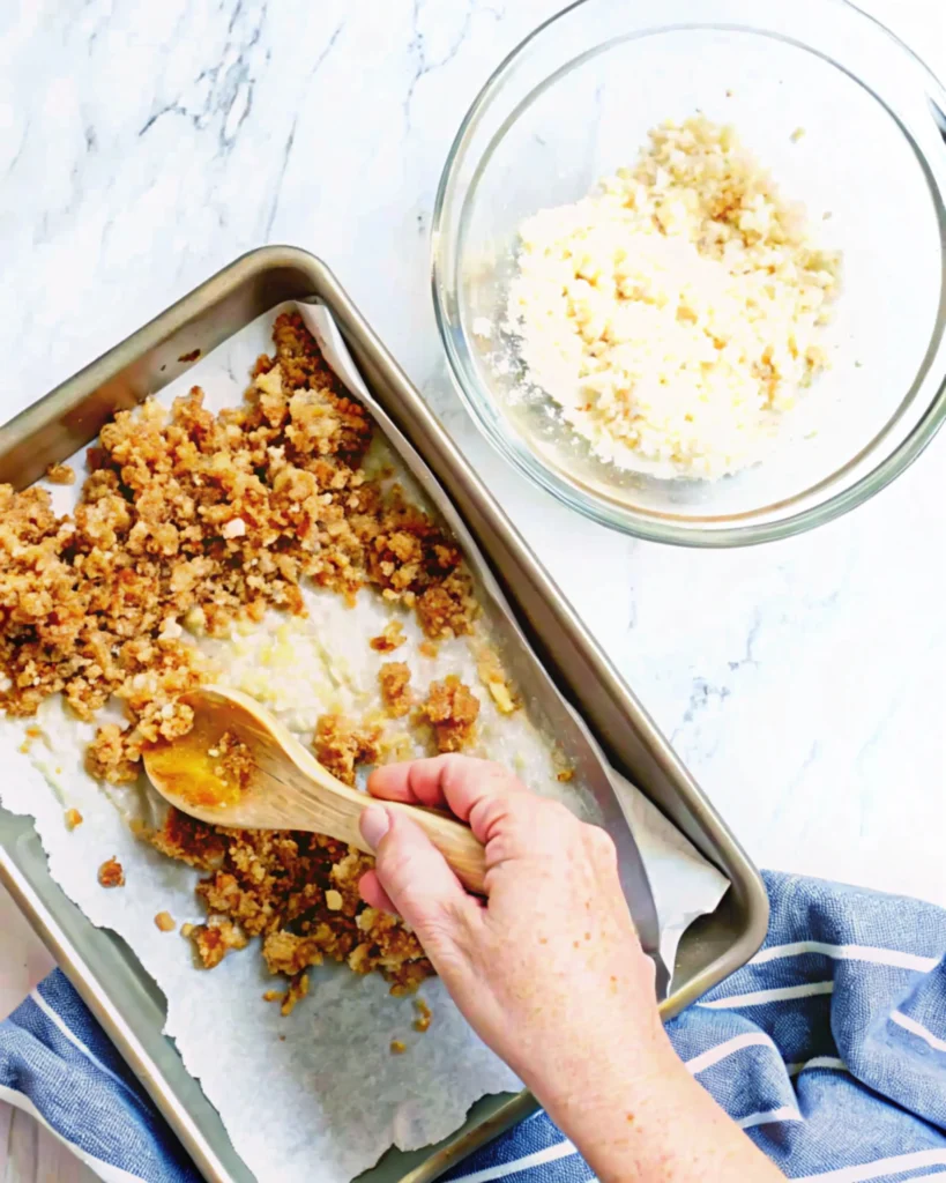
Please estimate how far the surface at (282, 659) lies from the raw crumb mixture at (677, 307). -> About 225 millimetres
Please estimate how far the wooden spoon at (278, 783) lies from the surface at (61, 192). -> About 277 millimetres
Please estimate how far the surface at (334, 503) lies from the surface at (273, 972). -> About 202 millimetres
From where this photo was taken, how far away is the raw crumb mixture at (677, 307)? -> About 723 millimetres
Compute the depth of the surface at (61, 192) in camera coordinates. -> About 751 millimetres
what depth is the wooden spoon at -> About 701 millimetres
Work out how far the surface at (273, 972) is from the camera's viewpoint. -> About 729 millimetres
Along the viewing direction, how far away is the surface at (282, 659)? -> About 742 millimetres
